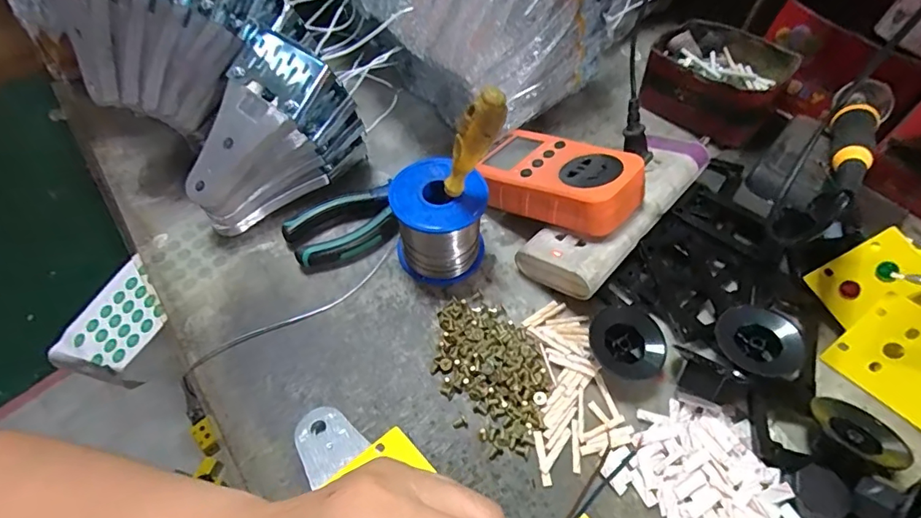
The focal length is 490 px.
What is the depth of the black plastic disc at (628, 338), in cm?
31.1
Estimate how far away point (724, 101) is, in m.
0.420
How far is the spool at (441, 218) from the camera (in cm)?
34.3
